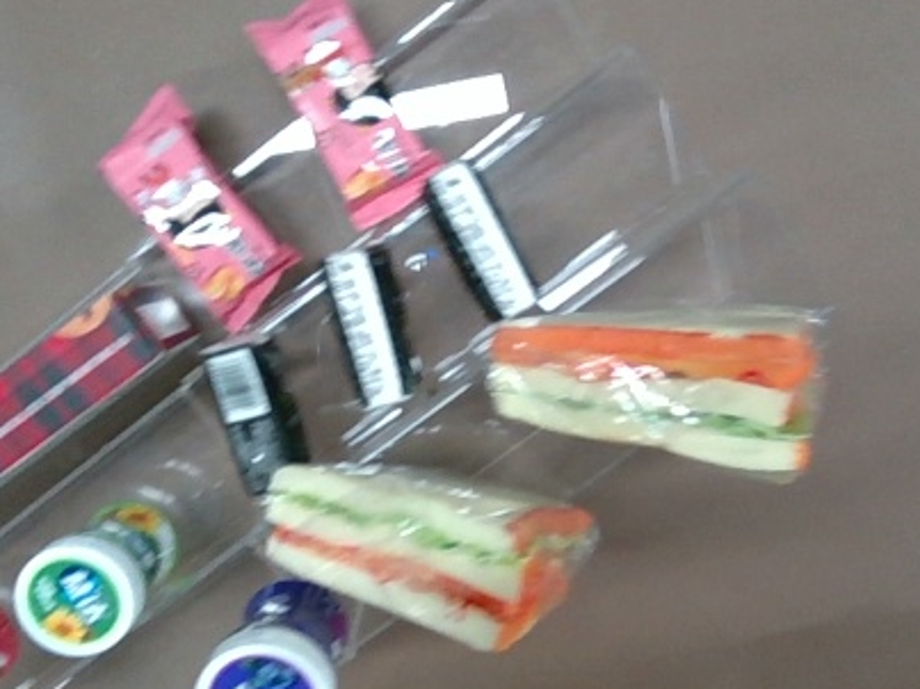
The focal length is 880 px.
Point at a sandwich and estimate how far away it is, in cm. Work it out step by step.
Pixel: (701, 384)
Endpoints: (645, 444), (660, 310)
Size in pixels = √((660 - 645)² + (444 - 310)²) = 135 px
True size ≈ 5.4 cm
Depth = focal length · true size / size in pixels = 880 · 5.4 / 135 = 35.2 cm
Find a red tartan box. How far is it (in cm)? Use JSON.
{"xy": [87, 357], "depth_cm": 44.0}
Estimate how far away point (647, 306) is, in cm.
55.2
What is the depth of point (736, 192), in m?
0.539
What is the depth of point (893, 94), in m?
0.529
